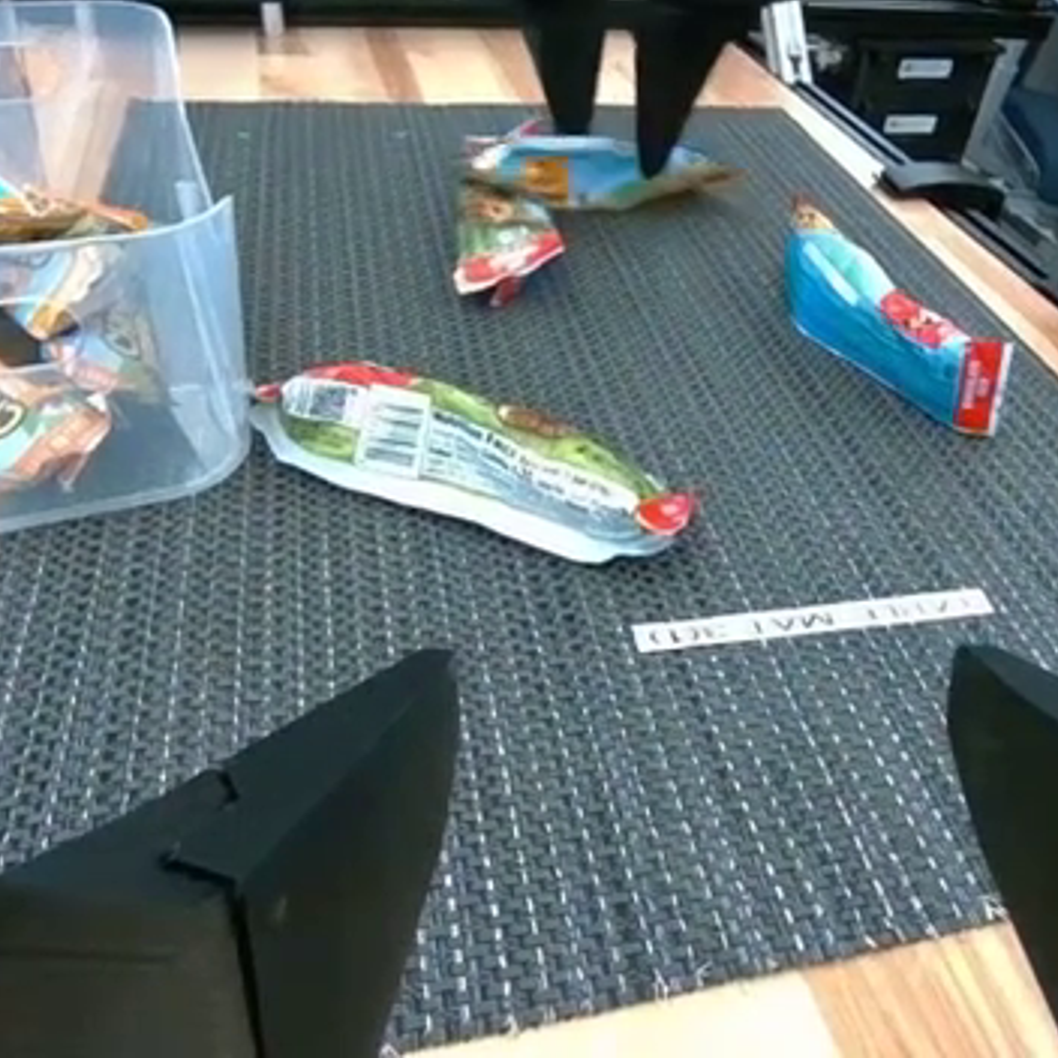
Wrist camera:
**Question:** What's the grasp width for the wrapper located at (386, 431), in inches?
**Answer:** 1.4 inches

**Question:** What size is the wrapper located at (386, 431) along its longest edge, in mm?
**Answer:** 130 millimeters

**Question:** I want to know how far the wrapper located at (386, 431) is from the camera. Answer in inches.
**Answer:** 11.0 inches

